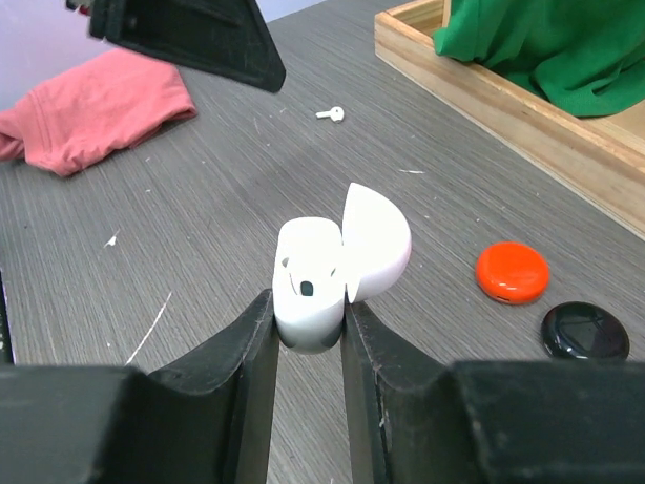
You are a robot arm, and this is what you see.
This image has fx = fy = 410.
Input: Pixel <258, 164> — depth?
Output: about 43.2 cm
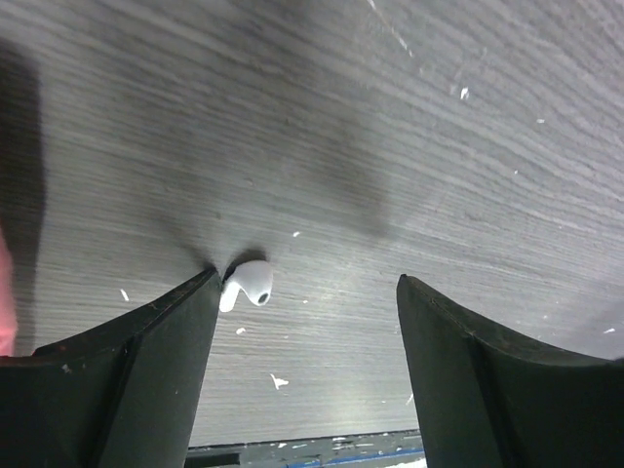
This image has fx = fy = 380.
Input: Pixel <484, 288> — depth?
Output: about 20.8 cm
